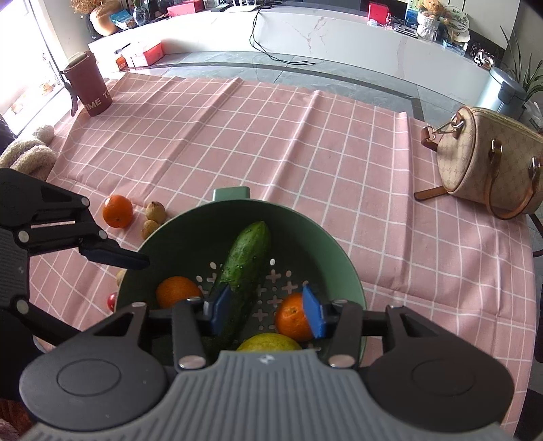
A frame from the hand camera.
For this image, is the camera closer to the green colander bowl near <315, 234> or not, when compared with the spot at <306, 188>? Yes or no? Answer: yes
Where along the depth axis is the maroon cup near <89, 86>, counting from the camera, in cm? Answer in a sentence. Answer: From the viewpoint of this photo, the maroon cup near <89, 86> is 40.1 centimeters away.
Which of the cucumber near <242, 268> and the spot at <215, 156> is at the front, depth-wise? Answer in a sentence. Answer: Comparing the cucumber near <242, 268> and the spot at <215, 156>, the smaller distance from the camera belongs to the cucumber near <242, 268>.
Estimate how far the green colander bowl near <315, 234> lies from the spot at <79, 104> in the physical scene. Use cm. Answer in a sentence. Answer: The estimated distance from the green colander bowl near <315, 234> to the spot at <79, 104> is 64.3 centimeters.
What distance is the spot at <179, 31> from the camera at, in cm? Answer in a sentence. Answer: In this image, the depth of the spot at <179, 31> is roughly 133.5 centimeters.
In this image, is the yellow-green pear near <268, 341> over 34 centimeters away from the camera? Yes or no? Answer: no
